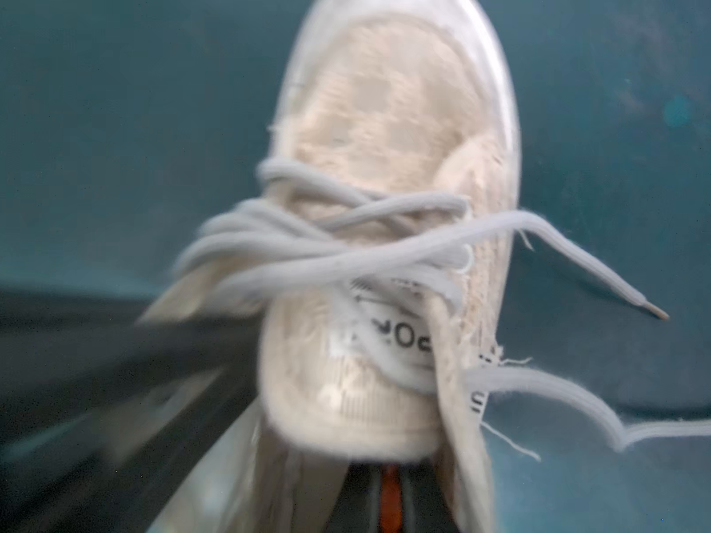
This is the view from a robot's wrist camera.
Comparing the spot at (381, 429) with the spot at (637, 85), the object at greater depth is the spot at (637, 85).
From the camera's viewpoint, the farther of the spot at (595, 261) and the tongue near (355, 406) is the spot at (595, 261).
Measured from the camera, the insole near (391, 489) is 2.7 inches away.
